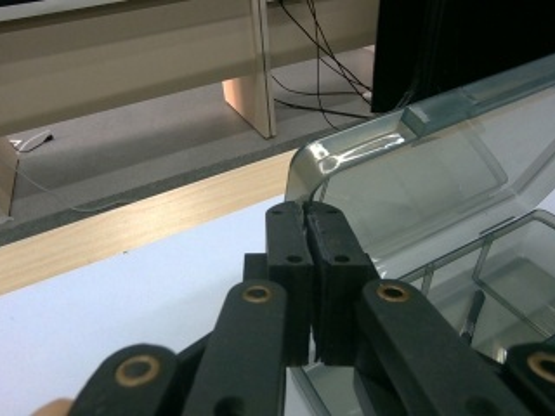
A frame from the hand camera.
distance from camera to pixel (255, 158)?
1608 mm

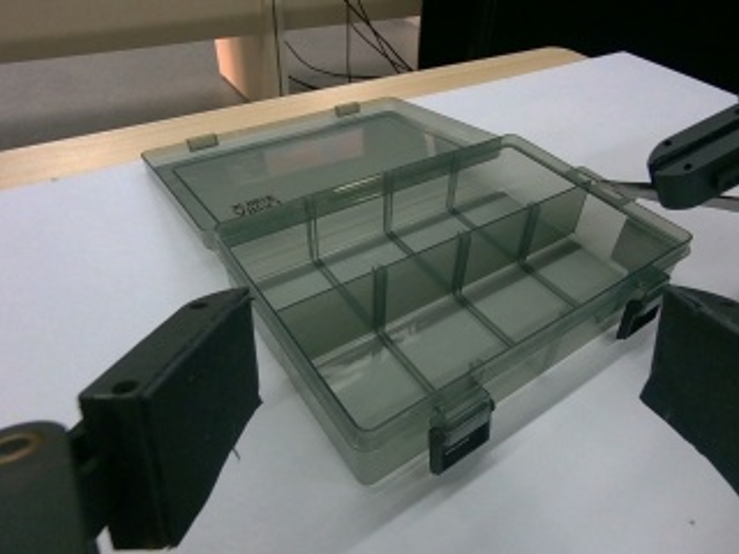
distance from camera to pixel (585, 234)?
289 mm

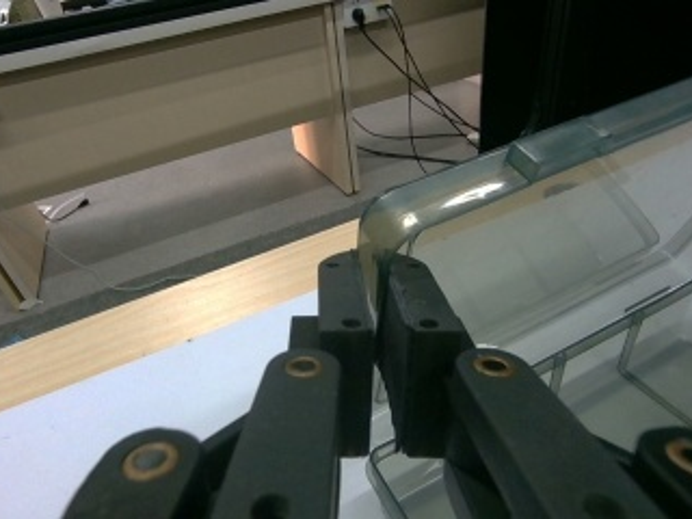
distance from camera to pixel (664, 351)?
254 mm

